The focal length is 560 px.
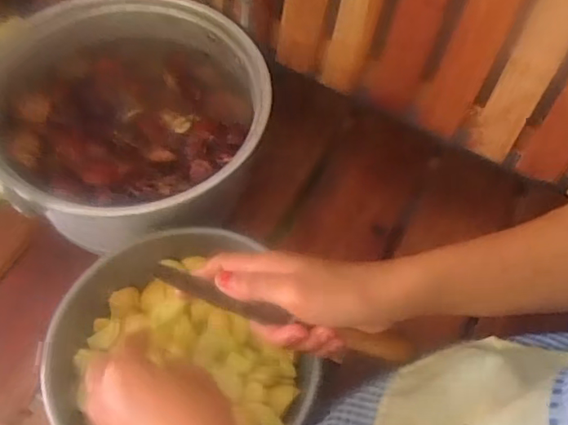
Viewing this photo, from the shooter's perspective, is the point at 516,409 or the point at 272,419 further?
the point at 272,419

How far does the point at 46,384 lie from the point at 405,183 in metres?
0.410

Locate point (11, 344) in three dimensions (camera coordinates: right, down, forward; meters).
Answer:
(-0.252, 0.123, 0.522)

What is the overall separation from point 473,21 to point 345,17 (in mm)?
113

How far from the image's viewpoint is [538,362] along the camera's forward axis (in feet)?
1.188

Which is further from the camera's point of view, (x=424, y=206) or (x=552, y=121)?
(x=424, y=206)

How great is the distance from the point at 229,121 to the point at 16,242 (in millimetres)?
248

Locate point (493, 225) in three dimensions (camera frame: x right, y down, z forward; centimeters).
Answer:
(22.5, 1.4, 59.0)

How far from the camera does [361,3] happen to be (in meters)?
0.490

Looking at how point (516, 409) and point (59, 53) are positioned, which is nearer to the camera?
point (516, 409)

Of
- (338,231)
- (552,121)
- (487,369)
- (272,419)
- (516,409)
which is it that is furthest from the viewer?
(338,231)

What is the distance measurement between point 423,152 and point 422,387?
33.2cm

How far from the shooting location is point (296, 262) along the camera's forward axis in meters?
0.369

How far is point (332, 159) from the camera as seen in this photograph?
643mm

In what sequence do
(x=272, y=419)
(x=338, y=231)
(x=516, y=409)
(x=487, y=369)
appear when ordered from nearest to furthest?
(x=516, y=409)
(x=487, y=369)
(x=272, y=419)
(x=338, y=231)

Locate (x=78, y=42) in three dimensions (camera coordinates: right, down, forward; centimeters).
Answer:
(-19.5, -16.2, 54.3)

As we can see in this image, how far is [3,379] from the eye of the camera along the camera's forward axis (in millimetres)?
503

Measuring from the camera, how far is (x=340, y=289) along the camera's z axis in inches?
13.99

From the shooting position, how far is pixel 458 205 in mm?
604

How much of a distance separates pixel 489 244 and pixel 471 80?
6.73 inches

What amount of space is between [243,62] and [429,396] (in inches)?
12.77

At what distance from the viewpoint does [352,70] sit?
1.716 feet

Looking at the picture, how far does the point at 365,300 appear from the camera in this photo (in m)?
0.358
